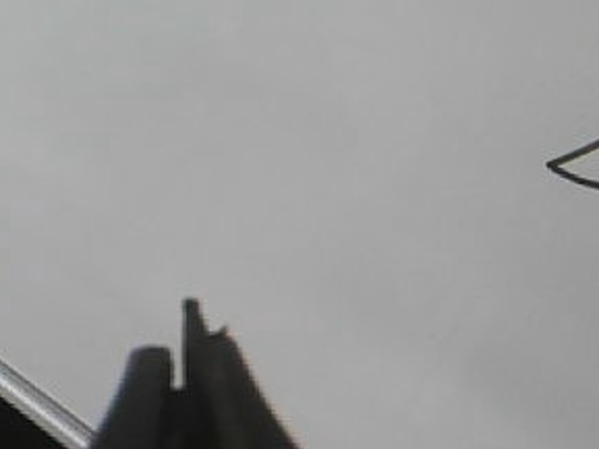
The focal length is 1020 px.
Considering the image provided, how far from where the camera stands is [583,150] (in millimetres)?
412

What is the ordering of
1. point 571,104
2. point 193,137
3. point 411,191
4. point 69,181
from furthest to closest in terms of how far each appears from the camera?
point 69,181
point 193,137
point 411,191
point 571,104

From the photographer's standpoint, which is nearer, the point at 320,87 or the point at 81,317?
the point at 320,87

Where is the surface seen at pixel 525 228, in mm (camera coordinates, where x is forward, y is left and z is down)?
(425, -89, 1)

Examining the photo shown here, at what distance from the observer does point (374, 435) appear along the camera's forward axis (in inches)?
18.32

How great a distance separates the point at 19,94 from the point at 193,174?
0.397 feet

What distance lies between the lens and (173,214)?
0.503 meters

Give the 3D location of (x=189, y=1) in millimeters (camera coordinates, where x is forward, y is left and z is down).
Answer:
(484, 52, -108)

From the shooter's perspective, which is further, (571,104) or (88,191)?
(88,191)

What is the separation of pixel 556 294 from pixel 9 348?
11.80 inches

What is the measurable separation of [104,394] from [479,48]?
26.1 cm

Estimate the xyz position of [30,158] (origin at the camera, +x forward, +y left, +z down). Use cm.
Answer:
(54.3, 14.6, -3.6)

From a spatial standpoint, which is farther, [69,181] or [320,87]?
[69,181]

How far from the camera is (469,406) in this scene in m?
0.444

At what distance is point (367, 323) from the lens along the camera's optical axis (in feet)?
1.512

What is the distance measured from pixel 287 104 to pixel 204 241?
8.0 centimetres

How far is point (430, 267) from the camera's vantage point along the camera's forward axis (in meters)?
0.445

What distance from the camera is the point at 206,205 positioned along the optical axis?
493 mm

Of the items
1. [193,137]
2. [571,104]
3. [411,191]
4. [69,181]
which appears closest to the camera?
[571,104]

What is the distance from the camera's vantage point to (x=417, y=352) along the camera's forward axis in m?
0.452

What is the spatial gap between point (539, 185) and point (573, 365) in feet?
0.232

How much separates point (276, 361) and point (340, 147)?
10.5cm

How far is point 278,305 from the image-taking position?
1.575 feet
